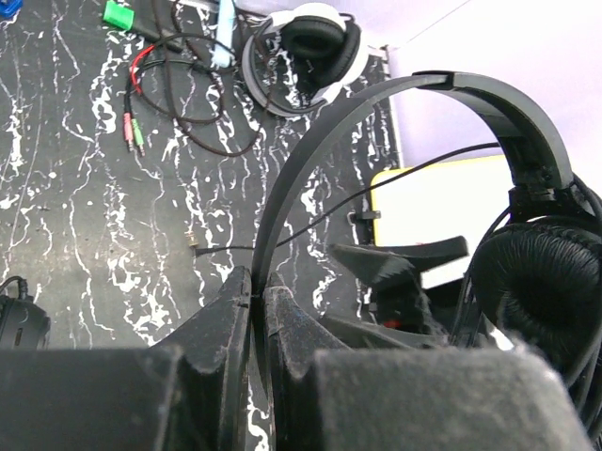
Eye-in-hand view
Q: distance from camera to point (297, 107) in mm?
A: 664
Q: distance from camera to point (162, 248) in mm?
A: 489
Q: distance from camera to point (451, 147) in mm?
A: 781
Q: distance from camera to point (138, 166) in mm?
A: 485
Q: distance from camera to point (444, 424) in mm?
A: 31
Q: distance from camera to point (351, 235) in mm?
A: 692
Q: How far does point (432, 217) lie from the point of view of this shot in mm?
A: 674
